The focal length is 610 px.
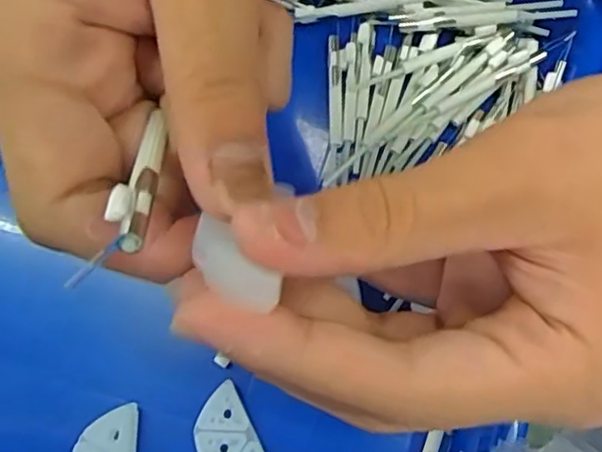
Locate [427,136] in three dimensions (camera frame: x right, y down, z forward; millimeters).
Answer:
(51, -35, 242)

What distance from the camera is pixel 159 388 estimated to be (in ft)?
0.738

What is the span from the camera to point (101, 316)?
239 mm

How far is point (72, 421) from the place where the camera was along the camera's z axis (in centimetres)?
22.4

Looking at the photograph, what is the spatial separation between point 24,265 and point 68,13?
0.454 feet

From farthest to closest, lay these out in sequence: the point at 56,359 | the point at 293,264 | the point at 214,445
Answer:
the point at 56,359 > the point at 214,445 > the point at 293,264

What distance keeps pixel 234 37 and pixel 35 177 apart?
0.052 meters

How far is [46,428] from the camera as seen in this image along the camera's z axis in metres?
0.226

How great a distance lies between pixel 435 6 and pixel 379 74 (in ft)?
0.119

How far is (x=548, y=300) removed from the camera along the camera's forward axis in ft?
0.418

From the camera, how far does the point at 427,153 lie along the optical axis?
0.243 m

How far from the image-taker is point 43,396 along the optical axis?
0.231m

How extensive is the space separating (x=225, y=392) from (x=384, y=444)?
5.9cm

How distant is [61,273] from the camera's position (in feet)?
0.810

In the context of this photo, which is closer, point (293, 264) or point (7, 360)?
point (293, 264)

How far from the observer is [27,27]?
136mm

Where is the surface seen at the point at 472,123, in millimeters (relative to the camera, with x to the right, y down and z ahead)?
(69, -41, 240)

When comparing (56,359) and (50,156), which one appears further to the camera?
(56,359)

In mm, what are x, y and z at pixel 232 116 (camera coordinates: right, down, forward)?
(-14, -24, 138)

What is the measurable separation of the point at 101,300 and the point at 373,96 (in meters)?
0.131

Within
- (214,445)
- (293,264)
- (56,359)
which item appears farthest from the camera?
(56,359)

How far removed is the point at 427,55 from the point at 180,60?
0.457ft

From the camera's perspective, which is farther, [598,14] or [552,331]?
[598,14]
